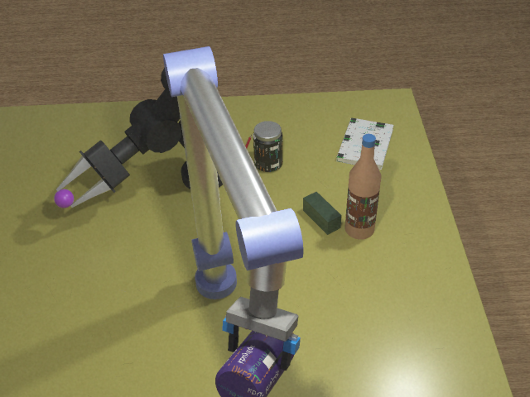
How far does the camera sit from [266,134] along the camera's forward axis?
180.3 cm

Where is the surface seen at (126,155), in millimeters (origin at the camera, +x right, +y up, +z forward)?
(-346, 108, 1668)

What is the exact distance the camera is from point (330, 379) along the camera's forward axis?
1415mm

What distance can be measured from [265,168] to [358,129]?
32.3 centimetres

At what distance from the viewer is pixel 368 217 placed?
164.1 centimetres

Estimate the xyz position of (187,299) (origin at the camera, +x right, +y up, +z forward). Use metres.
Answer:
(-0.182, -0.239, 1.574)

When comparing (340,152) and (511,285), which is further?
(511,285)

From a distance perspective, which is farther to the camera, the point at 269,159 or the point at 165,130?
the point at 269,159

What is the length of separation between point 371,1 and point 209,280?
3.039 m

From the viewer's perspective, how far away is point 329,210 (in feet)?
5.585

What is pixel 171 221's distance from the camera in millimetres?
1758

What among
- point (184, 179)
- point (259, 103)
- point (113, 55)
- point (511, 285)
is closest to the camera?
point (184, 179)

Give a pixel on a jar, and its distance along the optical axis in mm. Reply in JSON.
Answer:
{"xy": [267, 146], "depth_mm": 1810}

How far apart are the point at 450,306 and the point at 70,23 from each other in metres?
3.245

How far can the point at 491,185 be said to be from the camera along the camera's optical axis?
9.635 feet

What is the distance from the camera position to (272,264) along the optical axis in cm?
94.8

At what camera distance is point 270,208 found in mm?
967

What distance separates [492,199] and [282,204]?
1.429 meters
